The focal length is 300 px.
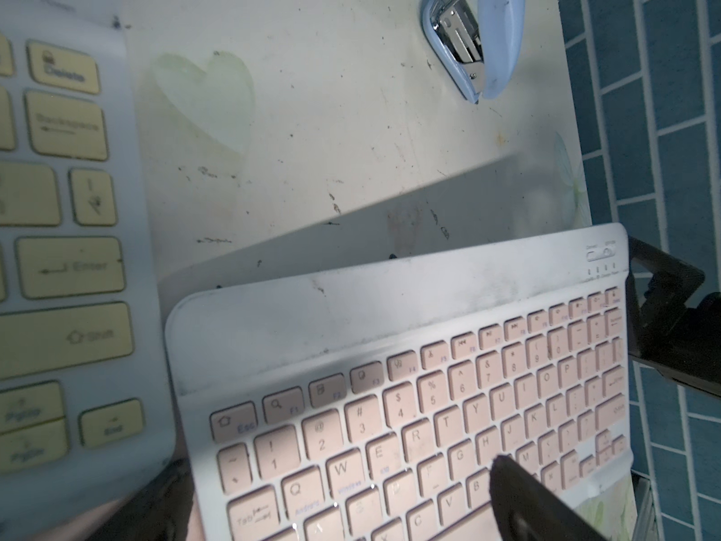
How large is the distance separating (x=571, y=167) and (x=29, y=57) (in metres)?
0.385

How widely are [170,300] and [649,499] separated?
2.361 feet

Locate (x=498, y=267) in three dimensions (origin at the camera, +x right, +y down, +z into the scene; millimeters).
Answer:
(64, -1, 146)

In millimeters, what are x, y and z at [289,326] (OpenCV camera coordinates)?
(-24, 17, 97)

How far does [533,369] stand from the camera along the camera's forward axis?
0.156 m

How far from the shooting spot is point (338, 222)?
0.429 feet

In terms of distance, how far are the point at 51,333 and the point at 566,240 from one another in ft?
0.695

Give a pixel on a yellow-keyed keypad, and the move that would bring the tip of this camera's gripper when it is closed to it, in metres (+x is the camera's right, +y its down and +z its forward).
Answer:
(35, 263), offset (-0.073, -0.057, -0.024)

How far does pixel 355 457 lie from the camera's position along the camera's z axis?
0.106 m

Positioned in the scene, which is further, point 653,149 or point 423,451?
point 653,149

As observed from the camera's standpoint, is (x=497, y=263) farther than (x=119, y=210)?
Yes

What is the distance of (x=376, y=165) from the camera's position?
148mm

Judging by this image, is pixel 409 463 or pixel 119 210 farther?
pixel 409 463

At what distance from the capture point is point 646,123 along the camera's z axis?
370mm

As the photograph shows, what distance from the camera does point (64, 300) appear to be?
0.232ft

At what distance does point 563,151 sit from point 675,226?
0.643ft

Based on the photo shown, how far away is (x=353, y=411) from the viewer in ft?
0.346

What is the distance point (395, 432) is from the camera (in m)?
0.115
